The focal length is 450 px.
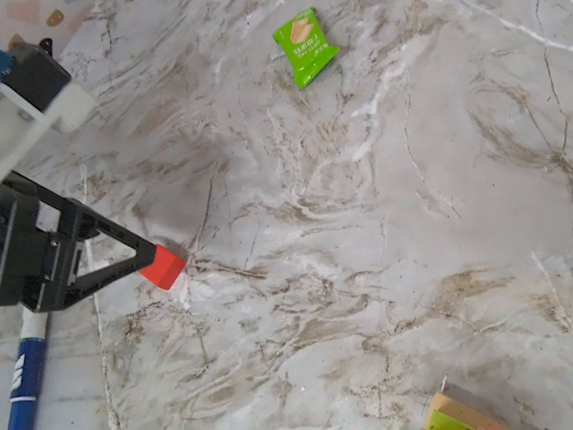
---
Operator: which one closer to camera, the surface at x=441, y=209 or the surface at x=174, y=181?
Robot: The surface at x=441, y=209
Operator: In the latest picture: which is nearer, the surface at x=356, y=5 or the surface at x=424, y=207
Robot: The surface at x=424, y=207
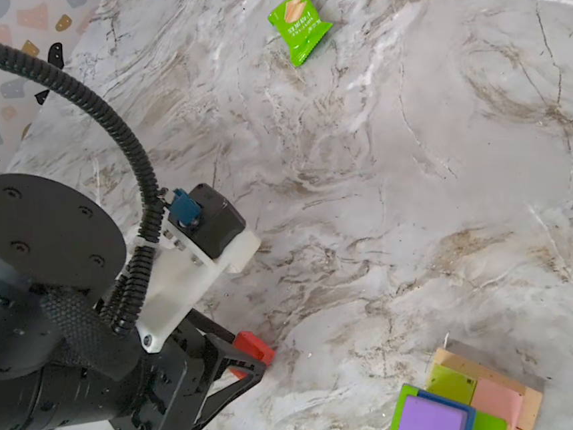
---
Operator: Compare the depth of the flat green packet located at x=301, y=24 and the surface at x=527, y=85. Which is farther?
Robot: The flat green packet located at x=301, y=24
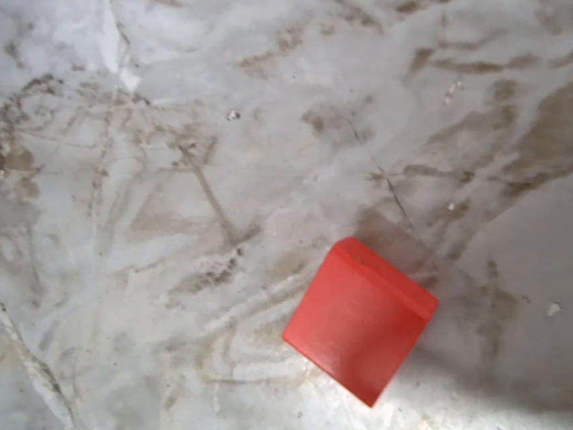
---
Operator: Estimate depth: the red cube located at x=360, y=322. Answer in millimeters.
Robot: 111 mm
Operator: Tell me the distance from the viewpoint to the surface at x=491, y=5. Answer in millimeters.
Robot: 105 mm
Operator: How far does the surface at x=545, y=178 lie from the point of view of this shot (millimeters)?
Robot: 102 mm
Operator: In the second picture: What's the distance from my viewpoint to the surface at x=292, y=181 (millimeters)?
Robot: 436 mm
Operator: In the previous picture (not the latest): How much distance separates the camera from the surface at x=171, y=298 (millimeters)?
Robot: 272 mm
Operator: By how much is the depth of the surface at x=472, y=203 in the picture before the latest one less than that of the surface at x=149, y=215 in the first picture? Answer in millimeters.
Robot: 169 mm
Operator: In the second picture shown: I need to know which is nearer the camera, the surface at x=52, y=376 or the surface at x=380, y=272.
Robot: The surface at x=52, y=376
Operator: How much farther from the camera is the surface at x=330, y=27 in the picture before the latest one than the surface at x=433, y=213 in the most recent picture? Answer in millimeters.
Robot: 350 mm
